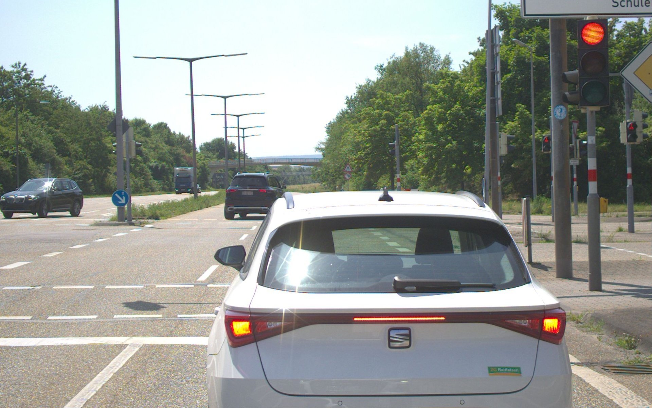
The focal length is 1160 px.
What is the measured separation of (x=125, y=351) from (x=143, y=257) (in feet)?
40.4

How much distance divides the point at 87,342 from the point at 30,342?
20.6 inches

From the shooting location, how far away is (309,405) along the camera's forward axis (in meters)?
4.73

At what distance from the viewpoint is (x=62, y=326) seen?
12.0 m

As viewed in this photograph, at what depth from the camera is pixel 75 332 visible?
37.8 feet

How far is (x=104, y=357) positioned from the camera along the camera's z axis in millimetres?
9912

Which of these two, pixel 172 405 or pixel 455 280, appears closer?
pixel 455 280

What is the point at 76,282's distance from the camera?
1723 cm

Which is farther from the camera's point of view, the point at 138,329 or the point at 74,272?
the point at 74,272

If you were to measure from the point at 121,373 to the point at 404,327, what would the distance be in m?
4.83

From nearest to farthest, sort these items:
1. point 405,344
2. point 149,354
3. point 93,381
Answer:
point 405,344
point 93,381
point 149,354

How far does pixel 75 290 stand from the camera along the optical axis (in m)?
15.8

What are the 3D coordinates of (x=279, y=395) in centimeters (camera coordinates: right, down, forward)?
(-18, 80, 477)

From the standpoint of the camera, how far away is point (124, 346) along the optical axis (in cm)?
1062

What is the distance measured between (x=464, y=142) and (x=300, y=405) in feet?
195

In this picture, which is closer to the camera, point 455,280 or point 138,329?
point 455,280

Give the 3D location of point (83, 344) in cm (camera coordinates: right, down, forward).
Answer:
(-223, 133, 1080)

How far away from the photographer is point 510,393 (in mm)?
4746

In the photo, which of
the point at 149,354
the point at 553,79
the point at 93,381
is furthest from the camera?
the point at 553,79

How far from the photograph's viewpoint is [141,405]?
26.2ft

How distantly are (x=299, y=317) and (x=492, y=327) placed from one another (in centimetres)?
80

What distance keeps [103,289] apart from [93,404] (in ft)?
27.1

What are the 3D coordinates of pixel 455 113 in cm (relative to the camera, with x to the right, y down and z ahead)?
(736, -482, 6525)
